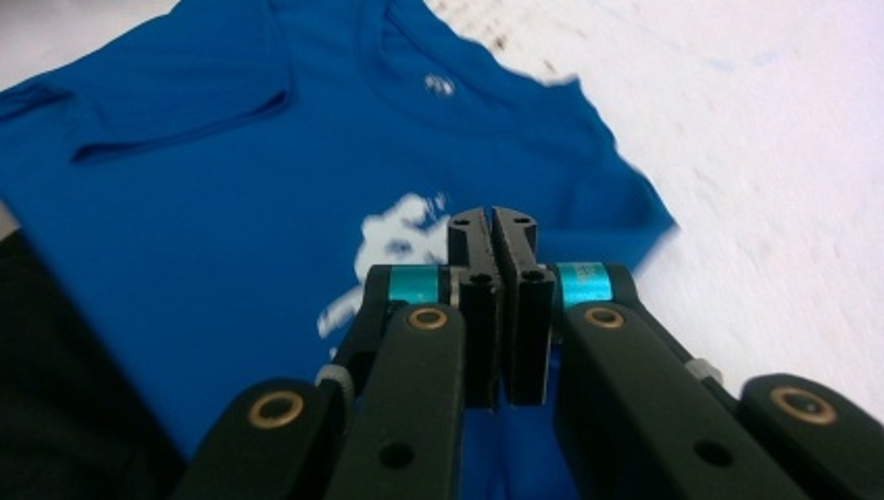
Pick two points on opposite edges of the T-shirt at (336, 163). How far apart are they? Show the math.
Physical span ≈ 24.7 cm
Opposite edges: (60, 281), (532, 80)
Apparent span = √((532 - 60)² + (281 - 80)²) = 513 px
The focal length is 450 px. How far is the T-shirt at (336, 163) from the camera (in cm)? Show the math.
Distance from the camera = focal length × physical span / apparent span = 450 × 24.7 / 513 = 21.7 cm
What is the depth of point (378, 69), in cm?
23.9
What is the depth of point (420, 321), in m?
0.076
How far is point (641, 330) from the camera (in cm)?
7.1
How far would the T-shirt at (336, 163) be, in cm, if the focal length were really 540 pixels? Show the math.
Distance from the camera = focal length × physical span / apparent span = 540 × 24.7 / 513 = 26.0 cm
